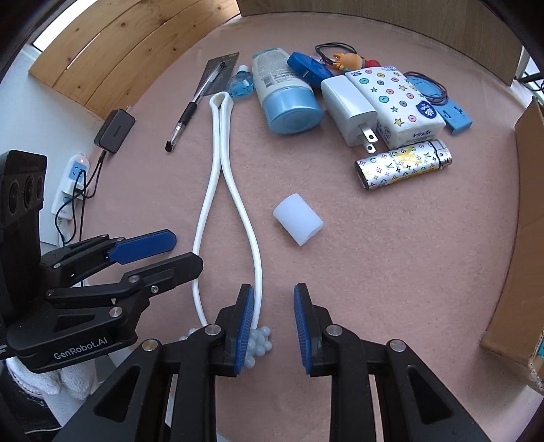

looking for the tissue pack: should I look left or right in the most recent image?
right
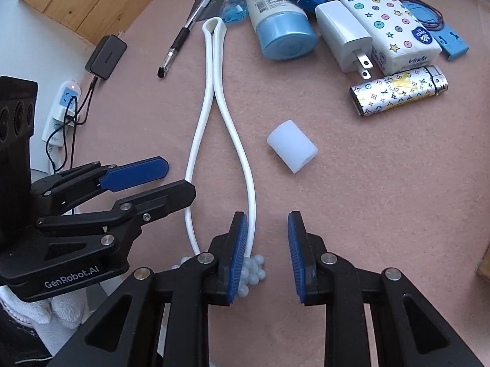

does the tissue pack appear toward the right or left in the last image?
right
